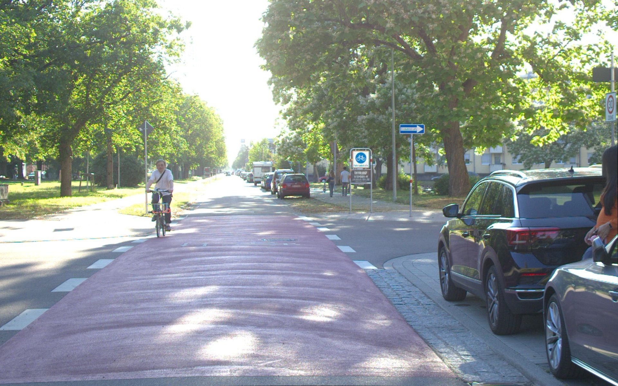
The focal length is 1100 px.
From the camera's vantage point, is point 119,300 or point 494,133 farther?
point 494,133

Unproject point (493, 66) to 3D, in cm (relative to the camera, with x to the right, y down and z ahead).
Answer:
(732, -477, 4313)

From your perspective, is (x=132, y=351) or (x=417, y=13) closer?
(x=132, y=351)

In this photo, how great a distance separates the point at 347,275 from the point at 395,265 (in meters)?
2.18

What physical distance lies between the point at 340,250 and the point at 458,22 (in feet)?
66.2

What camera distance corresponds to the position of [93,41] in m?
42.7

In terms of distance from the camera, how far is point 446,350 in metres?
9.96

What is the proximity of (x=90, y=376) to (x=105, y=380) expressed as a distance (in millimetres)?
288

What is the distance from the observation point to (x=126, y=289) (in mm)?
14388

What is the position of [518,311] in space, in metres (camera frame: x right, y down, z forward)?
(1.92, 1.11, 10.01)

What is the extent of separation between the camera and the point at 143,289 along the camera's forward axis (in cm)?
1423

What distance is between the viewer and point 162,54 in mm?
53521

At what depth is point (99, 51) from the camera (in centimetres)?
4146

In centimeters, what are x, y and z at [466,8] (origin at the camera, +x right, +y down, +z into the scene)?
(546, -613, 3767)

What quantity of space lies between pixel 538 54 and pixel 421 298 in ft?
100.0

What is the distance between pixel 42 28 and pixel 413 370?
1358 inches

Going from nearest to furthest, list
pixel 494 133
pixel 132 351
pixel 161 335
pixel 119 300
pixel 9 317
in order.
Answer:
pixel 132 351
pixel 161 335
pixel 9 317
pixel 119 300
pixel 494 133

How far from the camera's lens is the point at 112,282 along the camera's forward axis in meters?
15.0

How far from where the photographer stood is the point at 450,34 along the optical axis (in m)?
45.2

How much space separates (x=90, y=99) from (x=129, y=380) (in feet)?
149

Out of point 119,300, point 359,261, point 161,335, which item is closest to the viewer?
point 161,335

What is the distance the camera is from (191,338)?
10.4 metres
